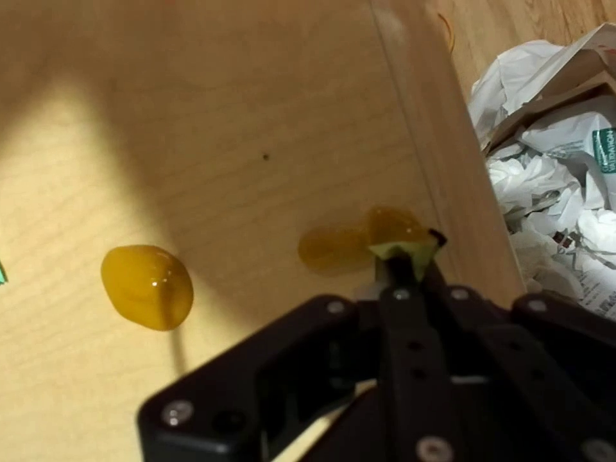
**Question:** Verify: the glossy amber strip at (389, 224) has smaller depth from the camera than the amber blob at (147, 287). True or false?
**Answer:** True

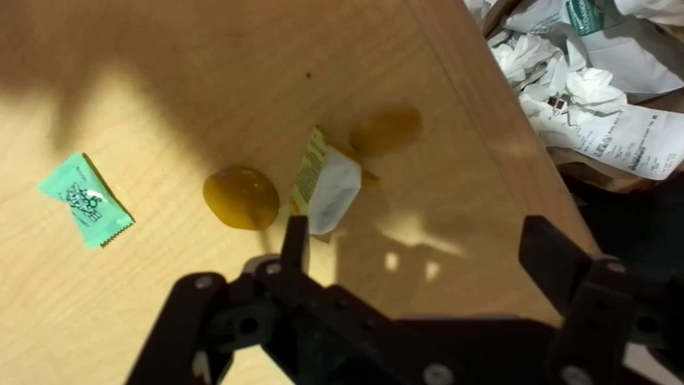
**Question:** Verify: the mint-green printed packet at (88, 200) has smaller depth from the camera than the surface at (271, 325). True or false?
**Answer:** False

